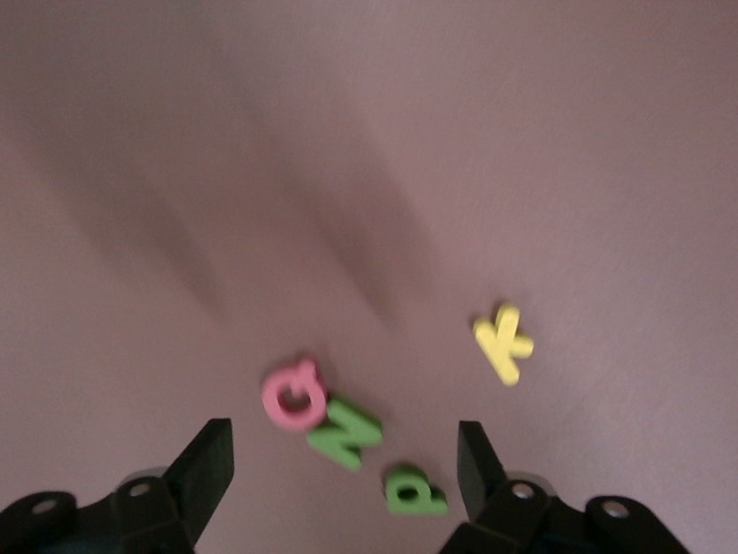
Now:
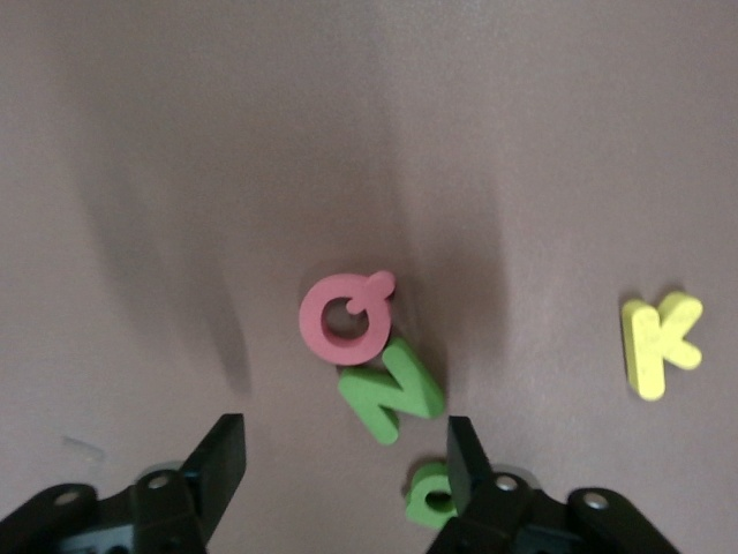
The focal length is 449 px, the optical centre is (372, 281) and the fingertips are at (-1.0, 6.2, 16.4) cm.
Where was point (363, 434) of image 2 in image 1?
[337, 468]
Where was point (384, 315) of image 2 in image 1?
[317, 388]
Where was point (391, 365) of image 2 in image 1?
[337, 418]
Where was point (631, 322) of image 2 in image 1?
[478, 338]
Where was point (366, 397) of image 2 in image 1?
[329, 444]
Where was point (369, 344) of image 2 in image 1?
[316, 410]
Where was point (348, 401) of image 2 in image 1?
[318, 450]
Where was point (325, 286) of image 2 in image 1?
[272, 384]
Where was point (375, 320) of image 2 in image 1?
[313, 393]
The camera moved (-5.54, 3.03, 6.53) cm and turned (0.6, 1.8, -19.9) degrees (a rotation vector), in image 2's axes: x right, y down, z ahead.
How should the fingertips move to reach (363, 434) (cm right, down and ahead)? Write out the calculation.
In image 1: (337, 468)
Lens distortion: small
Without the rotation = (337, 468) rotated by (-0.6, -1.8, 19.9) degrees = (260, 449)
Shift in x = 260 - 363 = -103 px
Pixels from centre = 260 - 372 = -112 px
Depth = (focal length * move right - pixels from centre * move ahead) / shift = (449 * (-5.54) - (-112) * 6.53) / (-103) = (-2487.46 - (-731.36)) / (-103) = -1756.1 / (-103) = 17.0 cm
Right of the camera = (x - centre x) * depth / focal length = (363 - 372) * 17.0 / 449 = -0.3 cm
Down from the camera = (y - centre y) * depth / focal length = (434 - 281) * 17.0 / 449 = 5.8 cm
From the fingertips = (right, down, depth) - fingertips = (-0.3, 5.8, 17.0) - (-1.0, 6.2, 16.4) = (0.7, -0.4, 0.6) cm
Between the fingers? maybe
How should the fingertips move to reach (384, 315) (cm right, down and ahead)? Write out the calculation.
In image 1: (317, 388)
Lens distortion: small
Without the rotation = (317, 388) rotated by (-0.6, -1.8, 19.9) degrees = (268, 366)
Shift in x = 268 - 384 = -116 px
Pixels from centre = 268 - 372 = -104 px
Depth = (focal length * move right - pixels from centre * move ahead) / shift = (449 * (-5.54) - (-104) * 6.53) / (-116) = (-2487.46 - (-679.12)) / (-116) = -1808.34 / (-116) = 15.6 cm
Right of the camera = (x - centre x) * depth / focal length = (384 - 372) * 15.6 / 449 = 0.4 cm
Down from the camera = (y - centre y) * depth / focal length = (315 - 281) * 15.6 / 449 = 1.2 cm
From the fingertips = (right, down, depth) - fingertips = (0.4, 1.2, 15.6) - (-1.0, 6.2, 16.4) = (1.4, -5.0, -0.8) cm
Between the fingers? no
